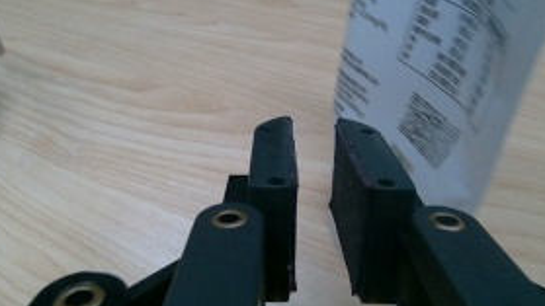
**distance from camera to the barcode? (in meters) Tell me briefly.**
Close to 0.129 m.

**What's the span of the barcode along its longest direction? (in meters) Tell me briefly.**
close to 0.018 m

